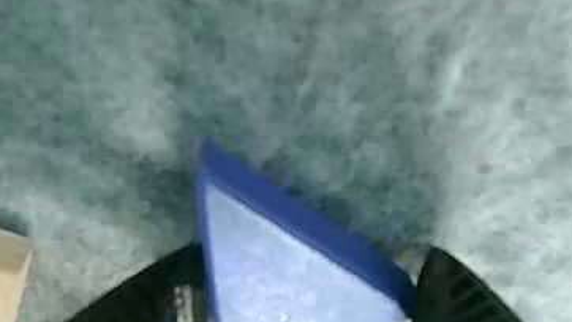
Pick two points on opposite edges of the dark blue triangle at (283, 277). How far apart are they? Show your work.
Physical size ≈ 3.1 cm
Opposite edges: (208, 288), (394, 263)
Size in the image = √((394 - 208)² + (288 - 263)²) = 188 px
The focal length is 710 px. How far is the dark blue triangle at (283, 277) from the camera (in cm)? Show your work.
Depth = focal length · physical size / size in the image = 710 · 3.1 / 188 = 11.7 cm
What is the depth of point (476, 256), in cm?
12.3
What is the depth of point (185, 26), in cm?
10.2
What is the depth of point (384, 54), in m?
0.103
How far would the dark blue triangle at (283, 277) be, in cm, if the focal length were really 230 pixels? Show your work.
Depth = focal length · physical size / size in the image = 230 · 3.1 / 188 = 3.8 cm
